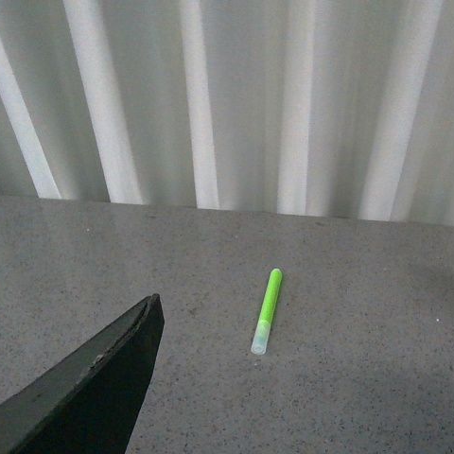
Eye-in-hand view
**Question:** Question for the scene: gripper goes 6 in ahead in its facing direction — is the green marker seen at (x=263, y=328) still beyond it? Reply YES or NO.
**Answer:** YES.

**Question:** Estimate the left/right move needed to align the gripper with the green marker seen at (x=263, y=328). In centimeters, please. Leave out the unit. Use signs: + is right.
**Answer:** -2.4

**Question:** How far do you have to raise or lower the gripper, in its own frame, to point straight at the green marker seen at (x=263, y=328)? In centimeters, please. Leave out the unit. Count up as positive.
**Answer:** -23.4

